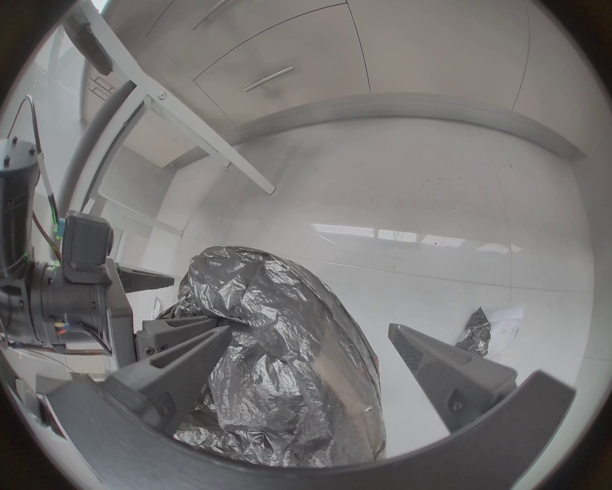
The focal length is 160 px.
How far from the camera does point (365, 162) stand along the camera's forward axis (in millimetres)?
379

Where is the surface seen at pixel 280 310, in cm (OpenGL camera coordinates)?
(-1.5, -3.7, -9.0)

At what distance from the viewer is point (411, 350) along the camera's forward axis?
6.3 cm

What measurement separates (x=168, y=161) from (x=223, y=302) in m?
1.159

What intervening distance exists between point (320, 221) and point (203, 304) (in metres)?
0.317

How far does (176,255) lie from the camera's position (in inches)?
23.98

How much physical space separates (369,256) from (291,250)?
0.178 meters

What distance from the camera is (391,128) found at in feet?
1.240

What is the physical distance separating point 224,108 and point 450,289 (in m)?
0.770

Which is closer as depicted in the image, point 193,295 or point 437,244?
point 193,295

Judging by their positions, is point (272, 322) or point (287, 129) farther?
point (287, 129)

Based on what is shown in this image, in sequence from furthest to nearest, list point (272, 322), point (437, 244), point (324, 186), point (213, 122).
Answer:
1. point (213, 122)
2. point (324, 186)
3. point (437, 244)
4. point (272, 322)

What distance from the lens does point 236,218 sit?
1.649 ft

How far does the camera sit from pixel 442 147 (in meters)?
0.308

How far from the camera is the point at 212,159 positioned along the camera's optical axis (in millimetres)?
717

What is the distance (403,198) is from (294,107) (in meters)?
0.391

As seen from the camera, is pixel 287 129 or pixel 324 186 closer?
pixel 324 186

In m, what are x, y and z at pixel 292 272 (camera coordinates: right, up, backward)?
(-0.009, -0.019, -0.110)

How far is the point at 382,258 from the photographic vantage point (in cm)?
30.8

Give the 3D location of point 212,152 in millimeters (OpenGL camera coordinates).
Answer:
(-378, 371, -555)

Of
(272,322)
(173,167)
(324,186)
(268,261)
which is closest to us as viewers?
(272,322)

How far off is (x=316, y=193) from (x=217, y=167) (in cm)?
55.2

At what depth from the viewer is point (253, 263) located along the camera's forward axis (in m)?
0.115
